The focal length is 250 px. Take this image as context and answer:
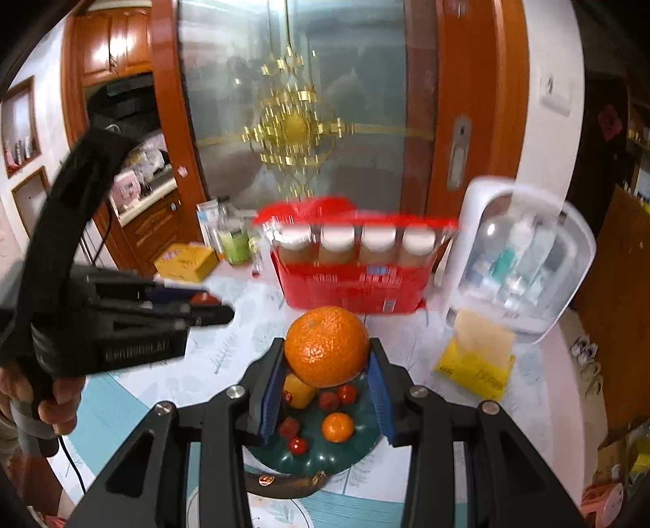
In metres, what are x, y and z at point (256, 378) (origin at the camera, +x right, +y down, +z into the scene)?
(-0.026, 0.037, 0.085)

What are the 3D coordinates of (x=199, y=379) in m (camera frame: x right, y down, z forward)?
(-0.237, 0.188, 0.394)

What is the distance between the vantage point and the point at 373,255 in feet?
1.264

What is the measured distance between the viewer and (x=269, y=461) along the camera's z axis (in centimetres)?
27.5

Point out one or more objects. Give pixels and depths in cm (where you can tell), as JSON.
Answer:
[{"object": "green plate", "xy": [358, 451], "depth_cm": 28.6}, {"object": "white round placemat", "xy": [280, 511]}, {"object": "dark overripe banana", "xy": [284, 483], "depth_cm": 24.3}, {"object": "yellow fruit", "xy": [298, 390], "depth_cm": 33.3}]

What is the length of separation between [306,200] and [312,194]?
8.73 inches

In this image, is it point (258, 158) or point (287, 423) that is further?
point (258, 158)

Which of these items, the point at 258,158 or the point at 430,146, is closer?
the point at 430,146

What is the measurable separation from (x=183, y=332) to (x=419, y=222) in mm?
351

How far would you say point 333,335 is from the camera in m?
0.097

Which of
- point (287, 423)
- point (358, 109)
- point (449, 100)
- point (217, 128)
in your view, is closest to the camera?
point (287, 423)

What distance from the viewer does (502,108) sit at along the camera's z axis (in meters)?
0.291

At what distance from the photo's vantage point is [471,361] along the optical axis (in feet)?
1.084

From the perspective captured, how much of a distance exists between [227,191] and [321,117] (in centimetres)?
33.8

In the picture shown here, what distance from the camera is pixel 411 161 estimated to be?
47.3cm

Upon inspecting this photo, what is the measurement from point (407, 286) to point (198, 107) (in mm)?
654

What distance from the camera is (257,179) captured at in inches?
23.23

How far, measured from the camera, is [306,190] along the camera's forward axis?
575mm
